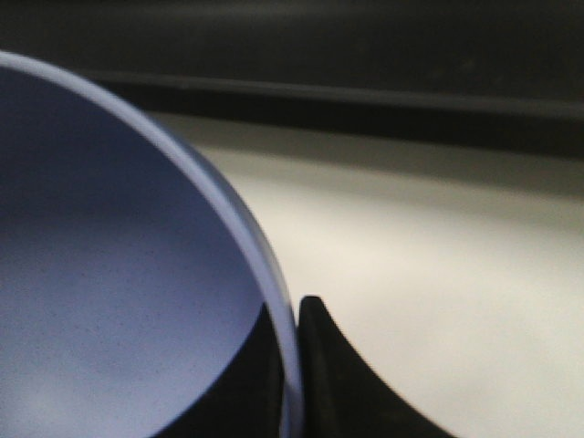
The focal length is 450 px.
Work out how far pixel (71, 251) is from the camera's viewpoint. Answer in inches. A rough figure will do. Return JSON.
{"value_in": 6}
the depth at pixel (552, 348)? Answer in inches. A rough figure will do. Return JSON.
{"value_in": 12}
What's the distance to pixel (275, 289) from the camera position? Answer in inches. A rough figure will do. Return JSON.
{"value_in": 4}
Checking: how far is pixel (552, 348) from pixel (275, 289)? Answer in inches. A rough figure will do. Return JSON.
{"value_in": 11}
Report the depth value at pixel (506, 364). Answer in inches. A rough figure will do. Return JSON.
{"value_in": 12}
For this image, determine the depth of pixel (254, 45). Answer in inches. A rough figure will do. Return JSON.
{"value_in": 12}
